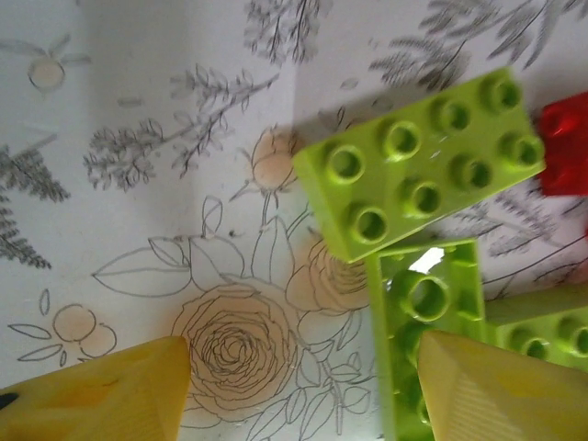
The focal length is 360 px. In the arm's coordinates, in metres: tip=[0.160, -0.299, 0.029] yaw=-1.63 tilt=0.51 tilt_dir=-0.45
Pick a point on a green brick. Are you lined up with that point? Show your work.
Green brick: pixel (418, 165)
Where the gripper would land: (293, 336)
Offset right in the image: about 0.029 m
Offset up in the image: about 0.049 m
Image right, in the arm's axes = (cos(yaw), sin(yaw)) = (cos(-1.63), sin(-1.63)) = (-0.059, -0.998)
Image up, in the arm's axes = (-sin(yaw), cos(yaw)) = (0.998, -0.059)
Move = offset right * image right + offset up * image up = 0.029 * (-0.059, -0.998) + 0.049 * (0.998, -0.059) = (0.047, -0.032) m
Goal = tip + move = (0.160, -0.299) + (0.047, -0.032) = (0.207, -0.331) m
Length of the move = sqrt(0.047^2 + (-0.032)^2) = 0.057 m
Lined up (within 0.02 m)? 0.057 >= 0.02, so no
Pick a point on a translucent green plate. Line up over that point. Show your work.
Translucent green plate: pixel (427, 307)
Where the gripper would land: (293, 336)
Offset right in the image: about 0.039 m
Offset up in the image: about 0.009 m
Image right, in the arm's axes = (cos(yaw), sin(yaw)) = (cos(-1.63), sin(-1.63)) = (-0.059, -0.998)
Image up, in the arm's axes = (-sin(yaw), cos(yaw)) = (0.998, -0.059)
Move = offset right * image right + offset up * image up = 0.039 * (-0.059, -0.998) + 0.009 * (0.998, -0.059) = (0.007, -0.039) m
Goal = tip + move = (0.160, -0.299) + (0.007, -0.039) = (0.167, -0.338) m
Length of the move = sqrt(0.007^2 + (-0.039)^2) = 0.040 m
Already lined up (within 0.02 m)? 0.040 >= 0.02, so no
